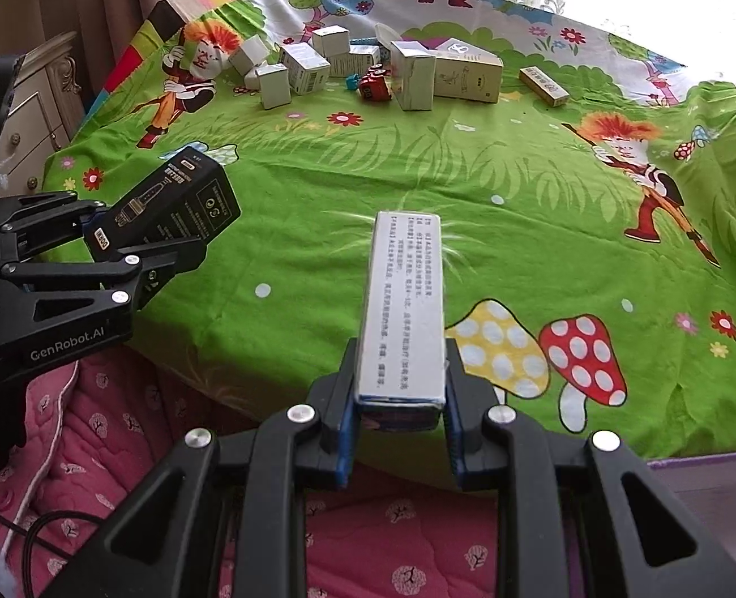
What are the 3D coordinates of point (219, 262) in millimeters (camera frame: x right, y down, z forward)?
(-98, -22, 214)

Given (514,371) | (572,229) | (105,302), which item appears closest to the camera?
(105,302)

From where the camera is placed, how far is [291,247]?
22.0 centimetres

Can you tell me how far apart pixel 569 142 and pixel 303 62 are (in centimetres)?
32.9

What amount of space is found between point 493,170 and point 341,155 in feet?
0.433

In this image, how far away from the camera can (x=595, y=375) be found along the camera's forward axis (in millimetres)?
158

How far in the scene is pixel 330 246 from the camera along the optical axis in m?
0.220

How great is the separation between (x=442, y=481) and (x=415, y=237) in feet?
0.444

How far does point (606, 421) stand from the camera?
14.2 cm

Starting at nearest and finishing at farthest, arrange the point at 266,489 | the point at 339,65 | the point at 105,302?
the point at 266,489
the point at 105,302
the point at 339,65

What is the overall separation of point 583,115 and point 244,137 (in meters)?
0.422

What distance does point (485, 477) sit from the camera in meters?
0.068

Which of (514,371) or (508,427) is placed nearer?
(508,427)

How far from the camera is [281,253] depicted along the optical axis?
21.7 cm

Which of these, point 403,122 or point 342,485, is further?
point 403,122

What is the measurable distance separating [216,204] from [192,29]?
416 mm

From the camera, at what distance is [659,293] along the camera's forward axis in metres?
0.183

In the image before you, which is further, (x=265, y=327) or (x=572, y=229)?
(x=572, y=229)

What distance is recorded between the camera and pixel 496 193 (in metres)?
0.246

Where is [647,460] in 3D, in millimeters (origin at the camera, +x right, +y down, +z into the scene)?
(141, 92, 124)

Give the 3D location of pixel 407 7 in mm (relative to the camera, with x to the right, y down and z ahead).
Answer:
(55, -491, 437)

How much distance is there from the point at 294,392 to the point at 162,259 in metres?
0.091

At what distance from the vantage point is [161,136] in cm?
33.9
